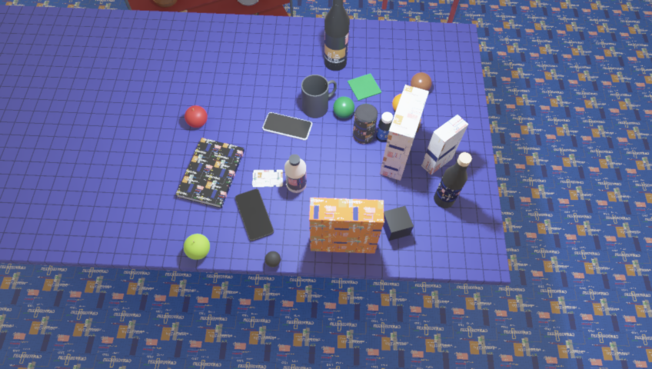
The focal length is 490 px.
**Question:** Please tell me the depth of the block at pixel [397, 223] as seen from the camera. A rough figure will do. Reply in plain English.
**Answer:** The camera sees the block at pixel [397, 223] at a depth of 4 ft.

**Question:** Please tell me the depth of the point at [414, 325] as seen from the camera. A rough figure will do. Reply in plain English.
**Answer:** The camera sees the point at [414, 325] at a depth of 7 ft.

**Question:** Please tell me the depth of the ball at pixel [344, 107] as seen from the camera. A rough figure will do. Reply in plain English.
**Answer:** The camera sees the ball at pixel [344, 107] at a depth of 5 ft.

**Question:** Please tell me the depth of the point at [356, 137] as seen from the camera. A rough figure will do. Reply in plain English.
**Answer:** The camera sees the point at [356, 137] at a depth of 5 ft.

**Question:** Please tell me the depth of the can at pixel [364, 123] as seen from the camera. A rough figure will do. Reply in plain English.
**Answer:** The camera sees the can at pixel [364, 123] at a depth of 5 ft.

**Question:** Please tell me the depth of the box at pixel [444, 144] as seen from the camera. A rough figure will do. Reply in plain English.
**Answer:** The camera sees the box at pixel [444, 144] at a depth of 4 ft.

